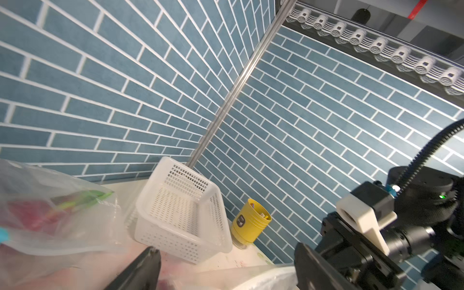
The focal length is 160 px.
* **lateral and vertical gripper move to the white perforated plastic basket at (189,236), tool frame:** left 8.6 cm; down 23.7 cm
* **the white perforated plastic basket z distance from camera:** 37.5 cm
